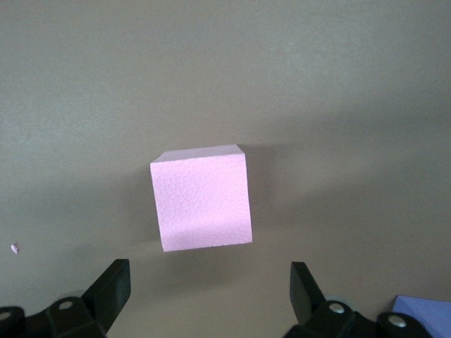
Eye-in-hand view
Suppose the purple block near 433,313 was accidentally set down in the pink block near 199,183's spot. To return it, should it go right or left in this view?
A) right B) left
Answer: A
In a horizontally flipped copy of this photo, which side would the pink block near 199,183 be on compared with the purple block near 433,313, left or right?
A) left B) right
Answer: B
